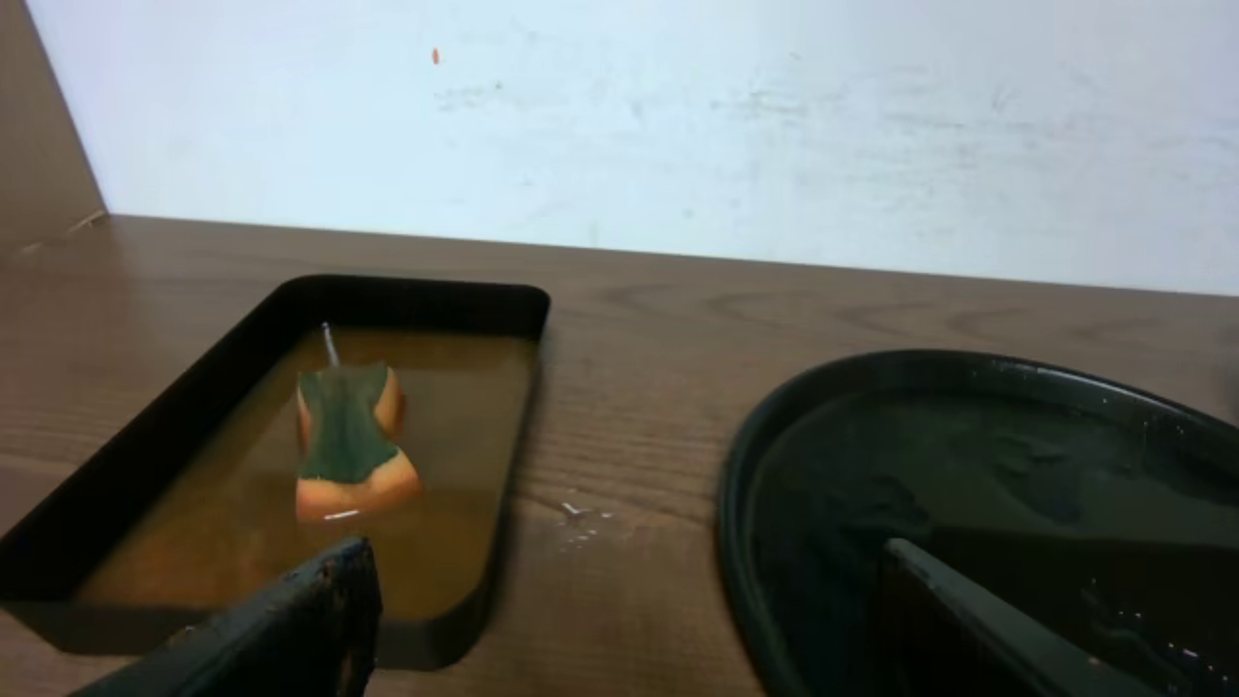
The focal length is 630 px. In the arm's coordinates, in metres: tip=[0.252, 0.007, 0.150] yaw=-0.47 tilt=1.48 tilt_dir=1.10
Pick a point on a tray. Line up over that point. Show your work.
Tray: at (59, 545)
Going straight down, the gripper lands: below the picture
Error right in the picture ≈ -0.226 m
Error up in the picture ≈ 0.113 m
Picture right, in the arm's axes = (cos(yaw), sin(yaw)) = (cos(-0.47), sin(-0.47)) = (0.892, -0.453)
Picture up, in the arm's axes = (-sin(yaw), cos(yaw)) = (0.453, 0.892)
Move = error right × picture right + error up × picture up = -0.226 × (0.892, -0.453) + 0.113 × (0.453, 0.892) = (-0.150, 0.203) m
New position = tip + move = (0.252, 0.007) + (-0.150, 0.203) = (0.102, 0.210) m
Length of the move = √((-0.150)² + 0.203²) = 0.252 m
Lined up already (within 0.02 m)? 0.252 ≥ 0.02, so no
